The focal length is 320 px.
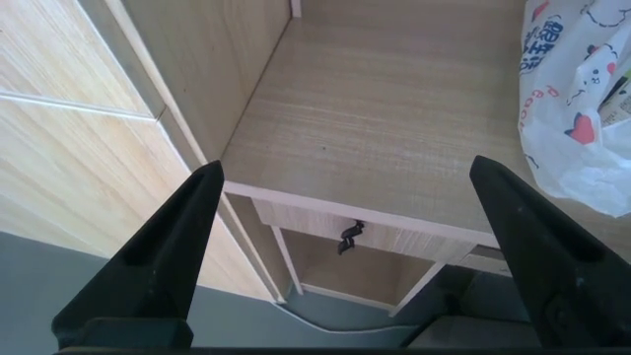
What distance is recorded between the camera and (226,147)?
1.221ft

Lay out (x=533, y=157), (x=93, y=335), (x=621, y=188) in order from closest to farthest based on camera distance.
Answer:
(x=93, y=335)
(x=621, y=188)
(x=533, y=157)

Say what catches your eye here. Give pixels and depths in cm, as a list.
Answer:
- bag (582, 100): 29.1 cm

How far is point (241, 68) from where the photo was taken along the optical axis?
37.2 cm

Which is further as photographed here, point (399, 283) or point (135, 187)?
point (399, 283)

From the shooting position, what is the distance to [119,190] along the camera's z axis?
16.02 inches

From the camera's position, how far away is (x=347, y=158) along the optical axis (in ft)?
1.180

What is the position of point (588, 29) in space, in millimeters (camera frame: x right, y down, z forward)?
(256, -146, 298)

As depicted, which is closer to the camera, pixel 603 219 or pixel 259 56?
pixel 603 219

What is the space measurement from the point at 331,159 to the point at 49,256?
1136 millimetres

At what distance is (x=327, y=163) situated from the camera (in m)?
0.356

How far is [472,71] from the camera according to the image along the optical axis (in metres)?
0.429

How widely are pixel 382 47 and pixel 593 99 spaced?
0.852 feet

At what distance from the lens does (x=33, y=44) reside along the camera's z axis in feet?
0.713

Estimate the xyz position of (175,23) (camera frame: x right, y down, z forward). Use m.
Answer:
(-0.108, -0.126, 0.247)

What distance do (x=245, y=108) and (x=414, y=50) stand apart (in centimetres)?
25.4

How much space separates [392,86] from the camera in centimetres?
41.7

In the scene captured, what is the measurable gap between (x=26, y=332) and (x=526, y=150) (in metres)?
1.273
